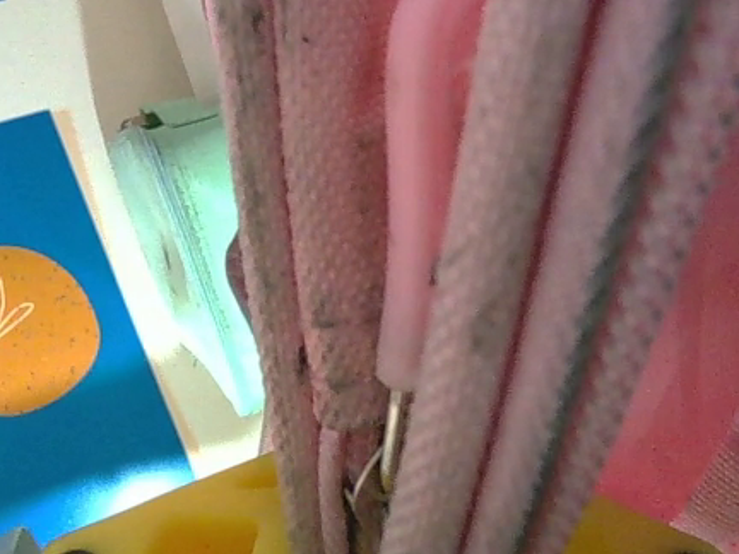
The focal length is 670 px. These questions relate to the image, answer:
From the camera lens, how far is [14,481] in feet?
2.131

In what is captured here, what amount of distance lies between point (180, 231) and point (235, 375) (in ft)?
0.358

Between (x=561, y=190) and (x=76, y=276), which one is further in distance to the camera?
(x=76, y=276)

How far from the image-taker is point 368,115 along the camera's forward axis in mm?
60

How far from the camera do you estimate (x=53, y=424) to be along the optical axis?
66.1 centimetres

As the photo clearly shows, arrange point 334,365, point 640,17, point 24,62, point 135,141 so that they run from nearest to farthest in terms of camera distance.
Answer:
1. point 640,17
2. point 334,365
3. point 135,141
4. point 24,62

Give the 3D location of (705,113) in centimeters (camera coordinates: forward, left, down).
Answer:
(4.5, -2.3, -1.1)

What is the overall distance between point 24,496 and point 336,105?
0.717m

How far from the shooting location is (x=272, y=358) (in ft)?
0.215

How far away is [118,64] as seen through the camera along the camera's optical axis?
2.153ft

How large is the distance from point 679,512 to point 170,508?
8.8 cm

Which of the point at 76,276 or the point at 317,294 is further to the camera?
the point at 76,276

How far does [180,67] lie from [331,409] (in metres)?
0.682

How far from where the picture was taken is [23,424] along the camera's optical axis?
2.131 ft

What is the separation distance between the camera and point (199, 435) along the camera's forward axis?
2.370ft

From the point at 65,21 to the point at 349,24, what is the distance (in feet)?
2.248

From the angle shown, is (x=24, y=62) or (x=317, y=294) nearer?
(x=317, y=294)

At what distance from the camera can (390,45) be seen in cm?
5.6

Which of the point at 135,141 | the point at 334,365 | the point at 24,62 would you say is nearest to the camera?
the point at 334,365

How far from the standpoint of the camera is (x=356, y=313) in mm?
64

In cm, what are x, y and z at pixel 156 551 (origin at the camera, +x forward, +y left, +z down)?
(6.7, 2.1, 2.7)

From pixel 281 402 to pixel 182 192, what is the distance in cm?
40.4

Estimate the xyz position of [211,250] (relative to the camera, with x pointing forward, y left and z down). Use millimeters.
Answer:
(455, 107, -18)
